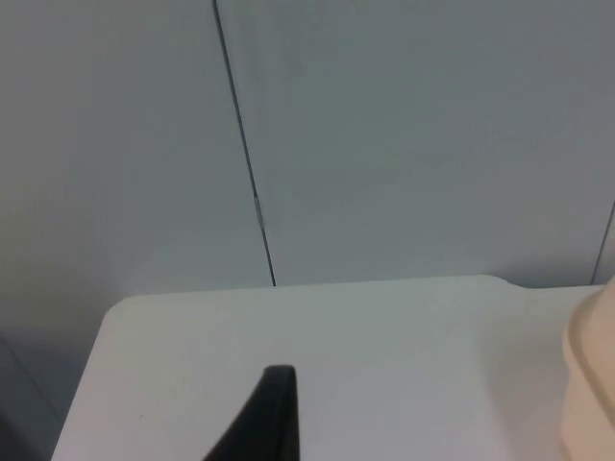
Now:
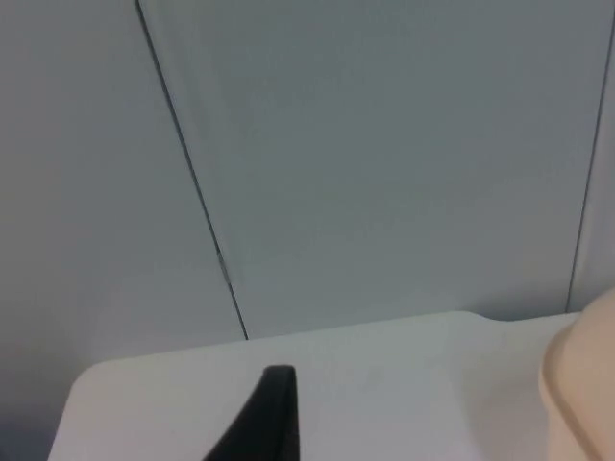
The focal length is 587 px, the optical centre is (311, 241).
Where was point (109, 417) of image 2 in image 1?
[139, 346]
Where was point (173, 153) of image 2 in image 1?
[221, 93]
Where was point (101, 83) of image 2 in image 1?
[157, 16]
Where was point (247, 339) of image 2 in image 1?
[273, 285]
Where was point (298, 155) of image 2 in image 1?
[343, 104]
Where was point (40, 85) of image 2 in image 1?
[98, 15]
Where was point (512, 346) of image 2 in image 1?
[535, 312]
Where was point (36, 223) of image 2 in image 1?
[83, 153]
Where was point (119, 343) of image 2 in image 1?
[152, 278]
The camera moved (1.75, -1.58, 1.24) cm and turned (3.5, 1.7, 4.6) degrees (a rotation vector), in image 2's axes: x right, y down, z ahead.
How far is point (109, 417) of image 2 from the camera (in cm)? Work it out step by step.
Match in image 1: (139, 346)
Lens distortion: small
With the camera's turn undone = (139, 346) rotated by (-3.5, -1.7, -4.6) degrees = (128, 399)
Parallax in x = 128 - 109 = 19 px
Pixels from centre = 128 - 311 = -183 px
Depth = (focal length * move right - pixels from centre * move ahead) / parallax = (587 * 1.75 - (-183) * 1.24) / 19 = (1027.25 - (-226.92)) / 19 = 1254.17 / 19 = 66.0 cm
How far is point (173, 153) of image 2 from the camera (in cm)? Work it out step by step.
Match in image 1: (221, 93)
Lens distortion: small
With the camera's turn undone = (221, 93) rotated by (-3.5, -1.7, -4.6) degrees = (194, 138)
Parallax in x = 194 - 173 = 21 px
Pixels from centre = 194 - 311 = -117 px
Depth = (focal length * move right - pixels from centre * move ahead) / parallax = (587 * 1.75 - (-117) * 1.24) / 21 = (1027.25 - (-145.08)) / 21 = 1172.33 / 21 = 55.8 cm
